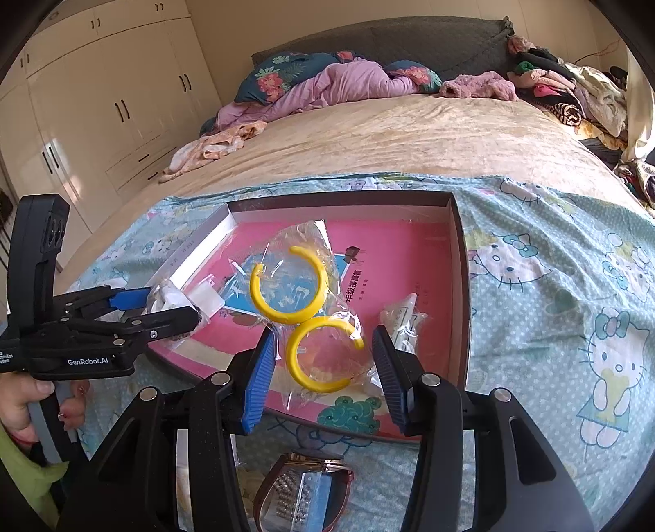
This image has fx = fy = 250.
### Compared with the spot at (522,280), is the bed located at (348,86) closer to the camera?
No.

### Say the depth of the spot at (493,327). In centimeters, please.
15.0 cm.

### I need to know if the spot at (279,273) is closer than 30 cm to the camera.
Yes.

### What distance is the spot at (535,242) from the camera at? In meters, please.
0.187 m.

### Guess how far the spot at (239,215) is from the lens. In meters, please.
0.345 m.

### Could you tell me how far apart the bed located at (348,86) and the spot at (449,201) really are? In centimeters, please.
124.1 cm.

